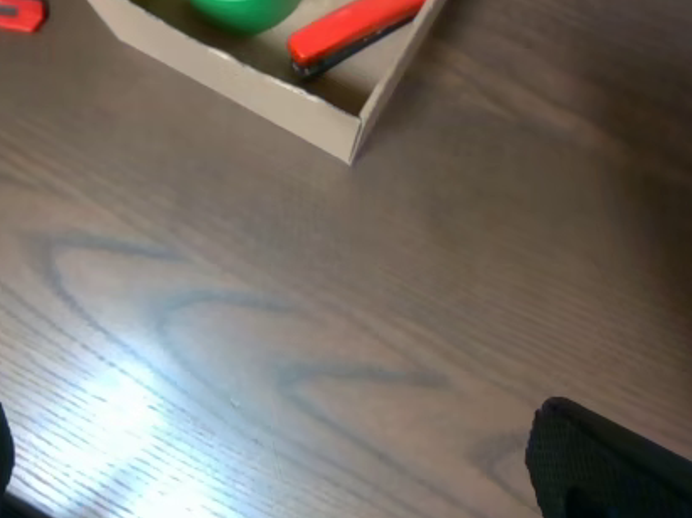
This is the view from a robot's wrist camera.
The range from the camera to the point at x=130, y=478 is 36 cm.
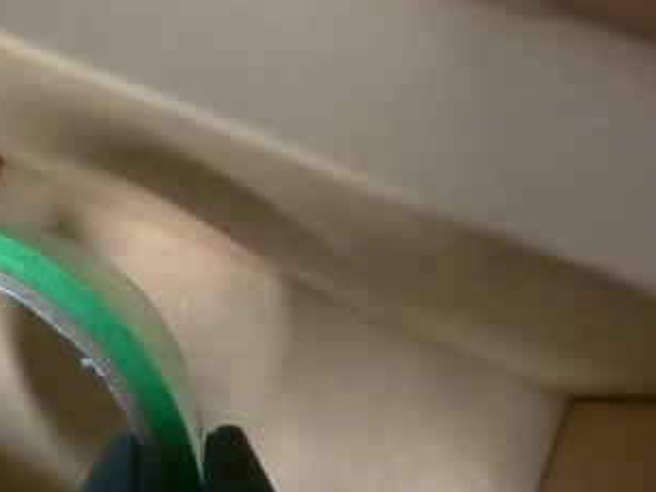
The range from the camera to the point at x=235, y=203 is 15 cm.
